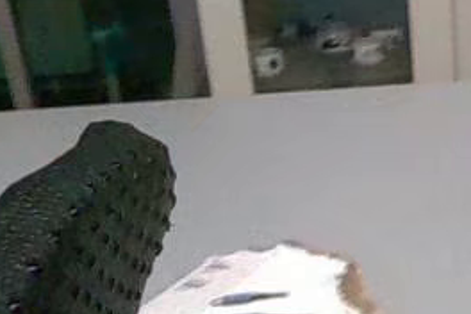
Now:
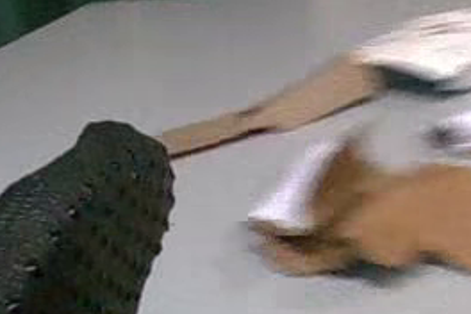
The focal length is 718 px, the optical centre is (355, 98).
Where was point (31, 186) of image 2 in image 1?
on the gripper
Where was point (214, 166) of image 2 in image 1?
out of view
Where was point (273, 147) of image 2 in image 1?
out of view
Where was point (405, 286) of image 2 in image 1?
out of view
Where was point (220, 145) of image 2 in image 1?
out of view
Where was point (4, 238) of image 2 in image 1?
on the gripper
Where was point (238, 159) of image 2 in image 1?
out of view
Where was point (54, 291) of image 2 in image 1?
on the gripper
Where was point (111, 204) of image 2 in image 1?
on the gripper
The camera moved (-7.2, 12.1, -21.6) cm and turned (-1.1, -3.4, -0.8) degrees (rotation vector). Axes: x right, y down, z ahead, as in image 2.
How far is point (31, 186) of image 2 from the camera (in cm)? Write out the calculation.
Same point in image 1: it moves with the camera, so can't triangulate
Depth by eye ≈ 7.9 cm
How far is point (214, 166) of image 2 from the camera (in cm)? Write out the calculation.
Same point in image 1: out of view, so can't triangulate
Depth by eye ≈ 41.8 cm
